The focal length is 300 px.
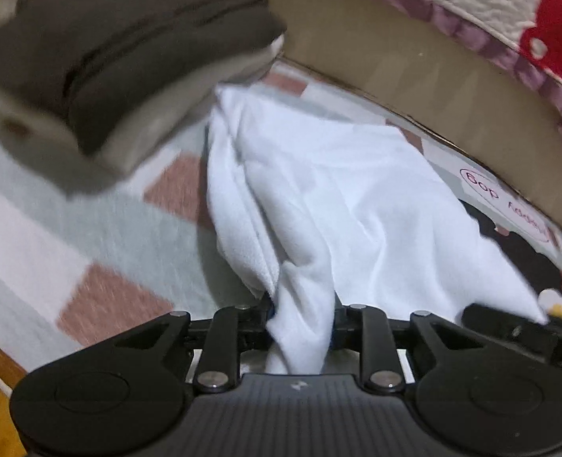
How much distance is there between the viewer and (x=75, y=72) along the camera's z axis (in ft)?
0.448

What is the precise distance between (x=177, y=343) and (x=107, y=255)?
0.134 m

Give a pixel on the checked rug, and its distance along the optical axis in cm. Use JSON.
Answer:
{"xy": [56, 233], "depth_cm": 17.3}

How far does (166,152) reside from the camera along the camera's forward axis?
0.252 metres

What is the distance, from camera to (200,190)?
0.237 meters

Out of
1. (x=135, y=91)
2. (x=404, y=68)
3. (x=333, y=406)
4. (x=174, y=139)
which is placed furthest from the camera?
(x=404, y=68)

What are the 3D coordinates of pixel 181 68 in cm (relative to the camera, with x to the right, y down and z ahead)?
(-8.7, -13.6, 21.7)

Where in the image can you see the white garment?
[333,202]

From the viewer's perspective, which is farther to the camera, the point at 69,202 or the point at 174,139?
the point at 174,139

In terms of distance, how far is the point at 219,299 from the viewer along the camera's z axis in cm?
18.6

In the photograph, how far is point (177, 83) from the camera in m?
0.226

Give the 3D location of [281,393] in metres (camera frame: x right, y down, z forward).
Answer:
(0.000, 0.036, 0.059)

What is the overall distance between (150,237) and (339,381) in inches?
6.87

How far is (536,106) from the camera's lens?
1.161 ft

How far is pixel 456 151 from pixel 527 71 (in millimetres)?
213

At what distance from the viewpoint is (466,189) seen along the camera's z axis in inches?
15.21

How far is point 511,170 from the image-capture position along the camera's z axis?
462 millimetres

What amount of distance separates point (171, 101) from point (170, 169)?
0.202ft

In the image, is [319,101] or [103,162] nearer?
[103,162]
